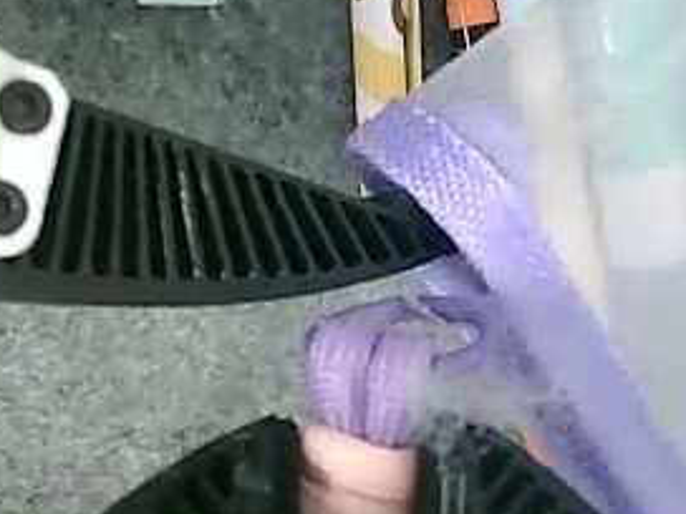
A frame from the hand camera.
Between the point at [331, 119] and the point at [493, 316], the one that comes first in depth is the point at [493, 316].
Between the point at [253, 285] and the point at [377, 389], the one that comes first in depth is the point at [377, 389].
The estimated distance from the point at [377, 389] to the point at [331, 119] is 13.8 cm.
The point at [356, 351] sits 12.3 cm from the camera.
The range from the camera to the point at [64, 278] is 12.9 cm.
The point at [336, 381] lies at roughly 12.4 cm from the camera.
